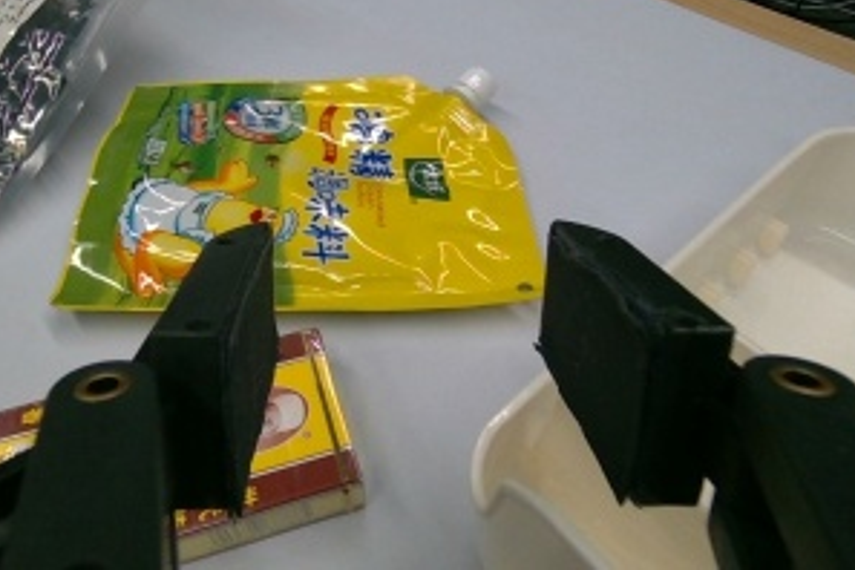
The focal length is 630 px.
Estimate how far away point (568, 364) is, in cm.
9.1
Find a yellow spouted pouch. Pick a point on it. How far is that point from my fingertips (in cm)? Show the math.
Where the fingertips would meet: pixel (405, 273), depth ~ 11.2 cm
Yellow spouted pouch: pixel (355, 159), depth ~ 30.6 cm
Ahead = object depth - fingertip depth = 30.6 - 11.2 = 19.4 cm
Right of the fingertips ~ -0.9 cm
Down from the fingertips ~ -4.1 cm
Straight-line distance = sqrt(ahead**2 + right**2 + down**2) = sqrt(19.4**2 + (-0.9)**2 + (-4.1)**2) = 19.8 cm
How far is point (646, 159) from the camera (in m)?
0.312
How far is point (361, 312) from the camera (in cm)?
26.0
